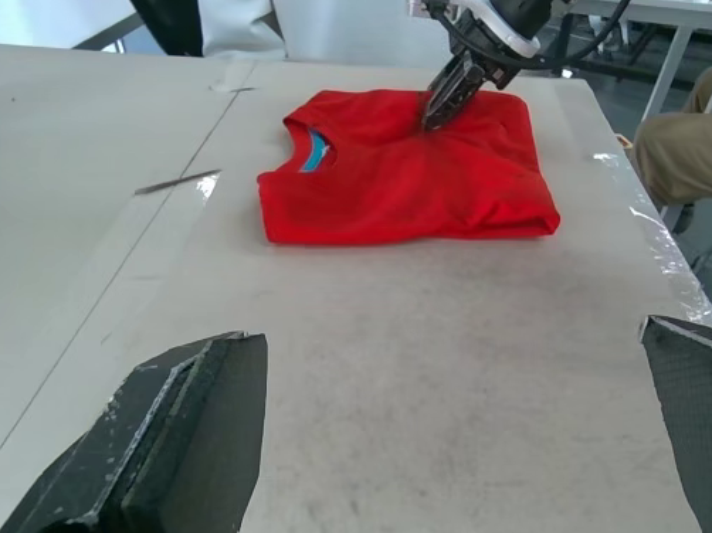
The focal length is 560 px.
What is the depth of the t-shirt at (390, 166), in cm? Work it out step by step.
True size ≈ 19.8 cm
Edge pixels: (271, 170), (537, 163)
Apparent size = √((537 − 271)² + (170 − 163)²) = 266 px
Distance from the camera = focal length × true size ÷ apparent size = 560 × 19.8 ÷ 266 = 41.7 cm
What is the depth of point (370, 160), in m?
0.403
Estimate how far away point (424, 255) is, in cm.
34.1
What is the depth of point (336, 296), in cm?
30.5
